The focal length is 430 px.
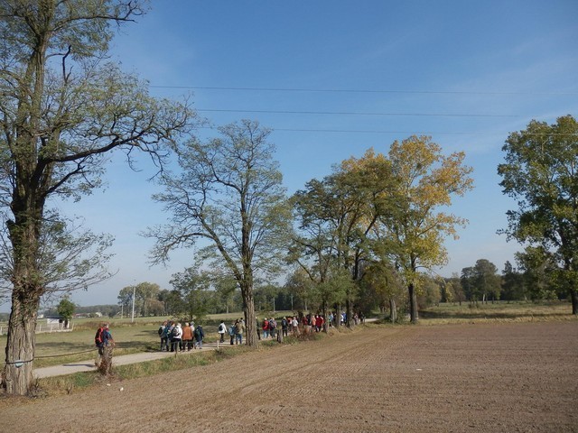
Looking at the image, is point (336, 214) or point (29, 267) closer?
point (29, 267)

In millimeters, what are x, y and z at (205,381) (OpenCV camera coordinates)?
(-2697, 5321, 13750)

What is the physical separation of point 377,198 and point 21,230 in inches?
1170

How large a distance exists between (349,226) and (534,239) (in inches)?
703

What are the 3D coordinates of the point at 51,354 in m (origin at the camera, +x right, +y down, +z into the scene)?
(-12.94, 7.52, 23.25)

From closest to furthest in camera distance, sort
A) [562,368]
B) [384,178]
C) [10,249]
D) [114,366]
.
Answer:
[10,249] < [562,368] < [114,366] < [384,178]

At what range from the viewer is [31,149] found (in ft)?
36.4

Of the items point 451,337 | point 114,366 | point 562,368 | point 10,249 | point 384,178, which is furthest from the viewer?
point 384,178

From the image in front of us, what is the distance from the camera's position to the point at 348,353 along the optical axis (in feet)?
67.5

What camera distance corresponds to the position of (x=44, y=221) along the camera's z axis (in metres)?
11.9

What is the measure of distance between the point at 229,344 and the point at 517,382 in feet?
61.8

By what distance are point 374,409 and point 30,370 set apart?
8964 mm

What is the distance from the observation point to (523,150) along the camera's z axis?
136 feet

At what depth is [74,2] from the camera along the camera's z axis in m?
12.1

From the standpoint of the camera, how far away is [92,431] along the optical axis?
8.02 metres

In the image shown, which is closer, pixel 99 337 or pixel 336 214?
pixel 99 337

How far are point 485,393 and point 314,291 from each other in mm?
22345

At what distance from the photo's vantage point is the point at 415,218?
40.4 meters

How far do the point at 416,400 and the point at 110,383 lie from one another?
9649 mm

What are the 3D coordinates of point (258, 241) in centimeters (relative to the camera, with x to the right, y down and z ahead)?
(-172, 141, 2417)

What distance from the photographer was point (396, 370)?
14188 millimetres

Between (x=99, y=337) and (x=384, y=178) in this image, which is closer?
(x=99, y=337)

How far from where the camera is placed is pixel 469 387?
1078 centimetres
